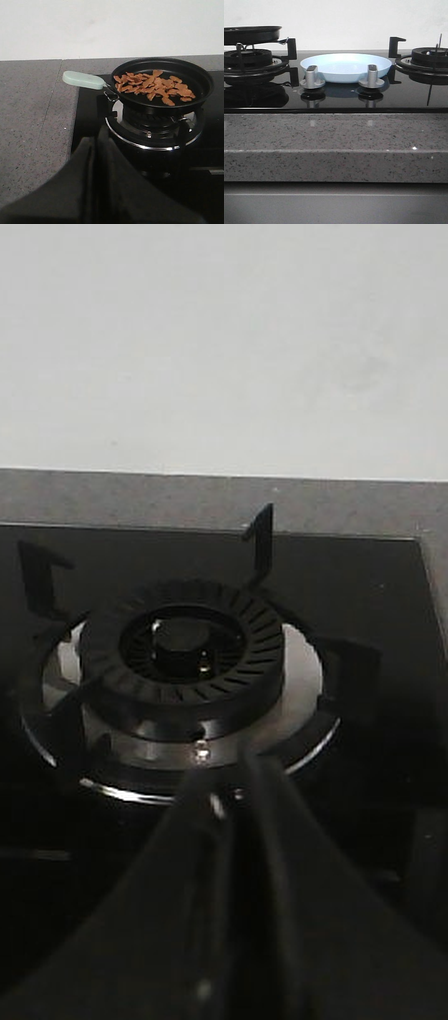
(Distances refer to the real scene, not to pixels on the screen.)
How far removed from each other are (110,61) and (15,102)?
0.282 m

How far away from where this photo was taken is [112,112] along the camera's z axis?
417 mm

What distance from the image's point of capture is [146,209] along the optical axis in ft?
0.198

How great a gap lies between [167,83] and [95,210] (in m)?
0.337

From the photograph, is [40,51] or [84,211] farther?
[40,51]

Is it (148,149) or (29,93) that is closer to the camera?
(148,149)

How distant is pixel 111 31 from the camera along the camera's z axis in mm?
610

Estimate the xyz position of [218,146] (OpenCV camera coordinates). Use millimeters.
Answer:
(171, 55, 386)

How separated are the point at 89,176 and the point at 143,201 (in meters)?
0.027

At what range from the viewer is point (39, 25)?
0.590 m

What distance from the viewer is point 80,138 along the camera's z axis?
0.398m

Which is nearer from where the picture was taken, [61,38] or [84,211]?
[84,211]

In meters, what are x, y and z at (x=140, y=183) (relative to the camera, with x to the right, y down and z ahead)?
(0.009, 0.023, 0.078)

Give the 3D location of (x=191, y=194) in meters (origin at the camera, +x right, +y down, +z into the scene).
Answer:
(0.105, 0.109, 0.318)

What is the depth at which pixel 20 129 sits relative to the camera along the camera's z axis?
420 millimetres

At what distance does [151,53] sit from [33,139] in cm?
41.8

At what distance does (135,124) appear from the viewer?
0.400 m

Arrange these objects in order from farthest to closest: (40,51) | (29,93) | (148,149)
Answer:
1. (40,51)
2. (29,93)
3. (148,149)

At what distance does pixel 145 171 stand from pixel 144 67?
207 millimetres

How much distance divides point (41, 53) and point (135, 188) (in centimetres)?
63.6

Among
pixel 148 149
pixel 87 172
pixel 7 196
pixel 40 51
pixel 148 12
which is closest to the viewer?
pixel 87 172

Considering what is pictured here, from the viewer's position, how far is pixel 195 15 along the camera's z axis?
0.593m

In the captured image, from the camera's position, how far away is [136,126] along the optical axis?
400 millimetres
